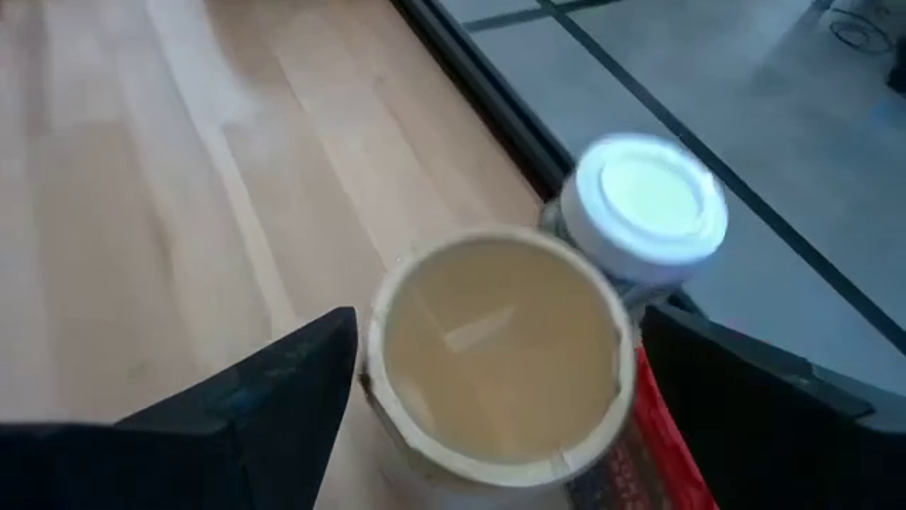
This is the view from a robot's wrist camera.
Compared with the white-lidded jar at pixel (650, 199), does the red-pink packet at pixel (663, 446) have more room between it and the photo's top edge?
yes

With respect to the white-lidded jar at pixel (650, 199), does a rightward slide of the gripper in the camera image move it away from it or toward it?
toward it

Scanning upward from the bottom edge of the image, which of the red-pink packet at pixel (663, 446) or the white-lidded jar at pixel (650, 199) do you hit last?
the white-lidded jar

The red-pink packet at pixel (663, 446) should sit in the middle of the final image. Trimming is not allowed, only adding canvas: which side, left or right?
right

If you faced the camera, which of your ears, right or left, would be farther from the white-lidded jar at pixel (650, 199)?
right

